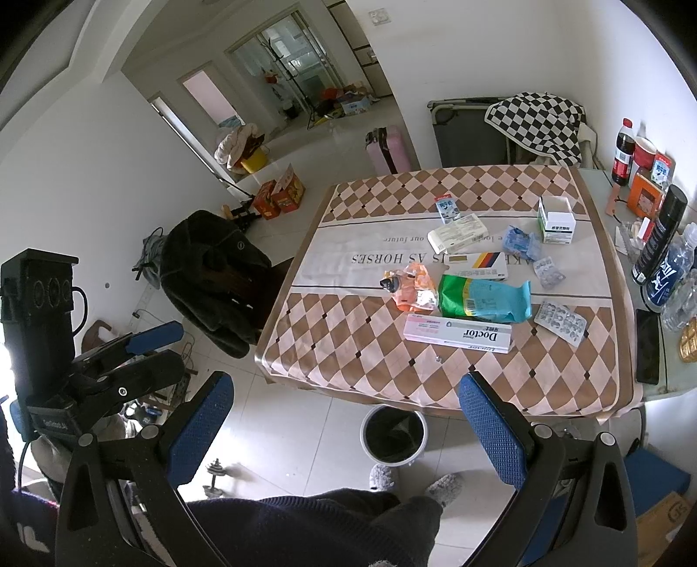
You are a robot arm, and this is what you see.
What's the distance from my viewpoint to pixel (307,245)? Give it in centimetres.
84.0 centimetres
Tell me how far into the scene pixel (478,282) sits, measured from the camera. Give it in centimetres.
50.5 centimetres
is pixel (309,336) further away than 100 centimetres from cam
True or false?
false
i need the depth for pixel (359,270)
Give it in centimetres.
69.3 centimetres
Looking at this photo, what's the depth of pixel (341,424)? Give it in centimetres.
121.9 centimetres
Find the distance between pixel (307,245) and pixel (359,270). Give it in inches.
9.2 inches
